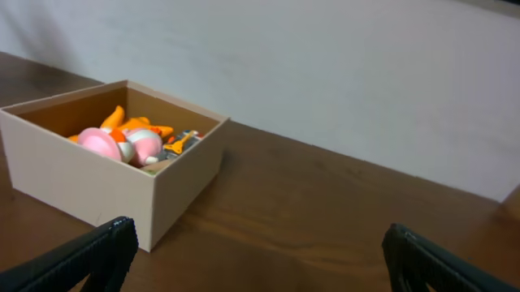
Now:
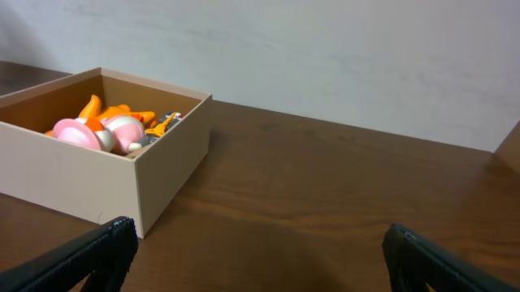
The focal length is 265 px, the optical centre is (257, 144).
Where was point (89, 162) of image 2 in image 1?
[111, 173]
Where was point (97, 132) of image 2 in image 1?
[119, 143]
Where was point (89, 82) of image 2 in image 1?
[115, 92]
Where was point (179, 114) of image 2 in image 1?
[196, 133]
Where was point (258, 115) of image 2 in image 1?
[270, 140]
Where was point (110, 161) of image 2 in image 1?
[131, 174]
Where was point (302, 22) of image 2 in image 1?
[322, 56]
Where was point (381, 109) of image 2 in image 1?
[390, 147]
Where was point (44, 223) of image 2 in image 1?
[56, 226]
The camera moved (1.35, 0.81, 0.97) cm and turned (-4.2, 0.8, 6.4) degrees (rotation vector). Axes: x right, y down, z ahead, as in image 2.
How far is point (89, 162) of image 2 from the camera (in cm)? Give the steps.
In image 1: (111, 173)
Lens distortion: small
With the camera's turn undone = (111, 173) rotated by (4.2, -0.8, -6.4) degrees = (110, 170)
Parallax in x = 110 − 89 = 21 px
Pixels from centre = 110 − 257 = -147 px
Depth = (focal length × move right − pixels from centre × move ahead) / parallax = (265 × 1.35 − (-147) × 0.97) / 21 = (357.75 − (-142.59)) / 21 = 500.34 / 21 = 23.8 cm
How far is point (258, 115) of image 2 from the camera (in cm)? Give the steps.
In image 1: (270, 140)
Lens distortion: small
With the camera's turn undone = (270, 140) rotated by (4.2, -0.8, -6.4) degrees = (265, 119)
Parallax in x = 265 − 258 = 7 px, too small to triangulate
Depth by eye ≈ 59.1 cm
